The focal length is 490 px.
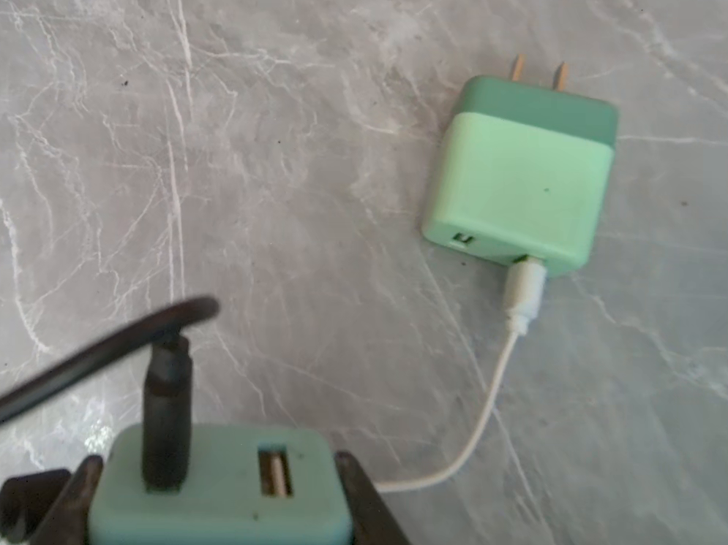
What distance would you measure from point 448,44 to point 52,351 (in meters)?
0.176

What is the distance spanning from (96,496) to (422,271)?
0.389 ft

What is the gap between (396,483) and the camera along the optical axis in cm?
15.2

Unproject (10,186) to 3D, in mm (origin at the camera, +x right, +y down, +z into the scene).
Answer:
(-136, -30, 162)

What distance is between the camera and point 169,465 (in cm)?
7.5

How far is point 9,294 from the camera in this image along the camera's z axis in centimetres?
15.5

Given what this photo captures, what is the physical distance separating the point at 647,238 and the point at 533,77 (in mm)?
59

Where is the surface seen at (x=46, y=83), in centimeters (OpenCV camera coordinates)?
(-12.9, -7.2, 17.2)

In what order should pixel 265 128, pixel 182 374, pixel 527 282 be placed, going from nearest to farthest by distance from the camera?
pixel 182 374, pixel 527 282, pixel 265 128

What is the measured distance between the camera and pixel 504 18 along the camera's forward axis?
0.629 feet

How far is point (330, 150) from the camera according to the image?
0.176 meters

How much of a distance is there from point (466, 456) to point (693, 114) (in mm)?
126

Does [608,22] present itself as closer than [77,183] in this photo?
No

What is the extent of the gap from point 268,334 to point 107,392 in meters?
0.057

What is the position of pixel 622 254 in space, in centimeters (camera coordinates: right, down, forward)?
(7.4, -0.7, 17.8)

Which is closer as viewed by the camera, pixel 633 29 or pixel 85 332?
pixel 85 332

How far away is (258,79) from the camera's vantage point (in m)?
0.179

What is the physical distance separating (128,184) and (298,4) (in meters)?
0.095

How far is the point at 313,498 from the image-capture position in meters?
0.084

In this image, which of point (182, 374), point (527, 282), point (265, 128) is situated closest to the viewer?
point (182, 374)

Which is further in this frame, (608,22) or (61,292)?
(608,22)

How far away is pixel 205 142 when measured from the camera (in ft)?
0.567

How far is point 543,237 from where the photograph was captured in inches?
5.92
